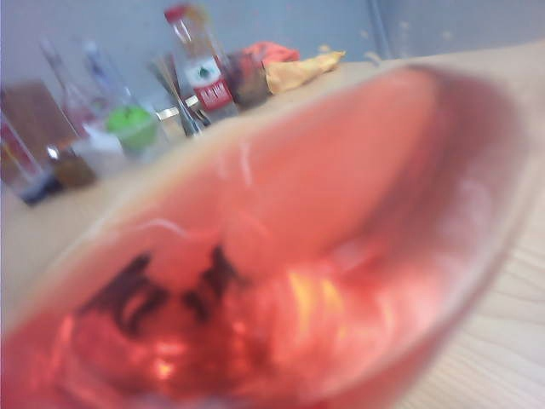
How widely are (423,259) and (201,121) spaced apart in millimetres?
671

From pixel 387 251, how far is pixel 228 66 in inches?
26.57

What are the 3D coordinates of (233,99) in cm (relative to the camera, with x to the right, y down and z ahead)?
(-9.7, -23.1, 86.1)

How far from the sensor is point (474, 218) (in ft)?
0.99

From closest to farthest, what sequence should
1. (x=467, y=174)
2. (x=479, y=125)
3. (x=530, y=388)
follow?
(x=530, y=388), (x=467, y=174), (x=479, y=125)

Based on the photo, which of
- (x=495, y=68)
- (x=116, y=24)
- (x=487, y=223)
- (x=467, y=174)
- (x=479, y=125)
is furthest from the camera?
(x=116, y=24)

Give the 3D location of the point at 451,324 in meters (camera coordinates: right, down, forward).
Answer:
(0.102, 0.071, 0.228)

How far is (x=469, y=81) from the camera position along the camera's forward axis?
52.9 cm

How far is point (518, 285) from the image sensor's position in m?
0.22

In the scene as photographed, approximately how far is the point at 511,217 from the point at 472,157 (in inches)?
3.97

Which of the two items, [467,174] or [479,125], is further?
[479,125]

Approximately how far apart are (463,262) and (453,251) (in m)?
0.01

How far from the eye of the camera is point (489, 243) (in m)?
0.28

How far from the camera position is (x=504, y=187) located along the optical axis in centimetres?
32.1

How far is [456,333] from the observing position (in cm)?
20.9

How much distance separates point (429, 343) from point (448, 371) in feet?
0.11

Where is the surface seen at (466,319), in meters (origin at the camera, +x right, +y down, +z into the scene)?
(0.104, 0.064, 0.214)

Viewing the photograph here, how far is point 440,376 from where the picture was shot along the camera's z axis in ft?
0.63

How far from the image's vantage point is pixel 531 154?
332 millimetres

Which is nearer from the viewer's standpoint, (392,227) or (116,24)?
(392,227)

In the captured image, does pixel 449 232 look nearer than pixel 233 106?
Yes

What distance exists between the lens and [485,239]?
0.919 ft

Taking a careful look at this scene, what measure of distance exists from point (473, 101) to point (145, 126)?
1.959ft
